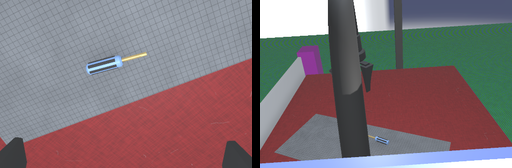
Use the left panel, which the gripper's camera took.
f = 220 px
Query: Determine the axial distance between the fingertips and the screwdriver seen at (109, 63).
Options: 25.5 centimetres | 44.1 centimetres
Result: 25.5 centimetres
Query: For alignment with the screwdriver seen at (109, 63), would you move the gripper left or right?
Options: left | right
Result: left
